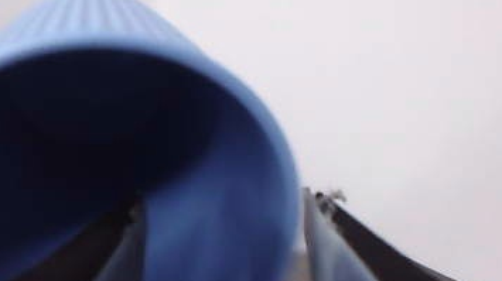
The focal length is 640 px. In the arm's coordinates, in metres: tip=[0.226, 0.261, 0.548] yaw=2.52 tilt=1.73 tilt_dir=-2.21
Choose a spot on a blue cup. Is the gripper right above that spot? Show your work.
Blue cup: pixel (78, 172)
Where the gripper would land: (235, 208)
Offset right in the image ≈ -0.047 m
Offset up in the image ≈ 0.051 m
Image right, in the arm's axes = (cos(yaw), sin(yaw)) = (cos(2.52), sin(2.52)) = (-0.813, 0.582)
Image up, in the arm's axes = (-sin(yaw), cos(yaw)) = (-0.582, -0.813)
Move = offset right × image right + offset up × image up = -0.047 × (-0.813, 0.582) + 0.051 × (-0.582, -0.813) = (0.009, -0.069) m
Goal = tip + move = (0.226, 0.261) + (0.009, -0.069) = (0.235, 0.192) m
Length of the move = √(0.009² + (-0.069)²) = 0.070 m
Lined up (within 0.02 m)? 0.070 ≥ 0.02, so no
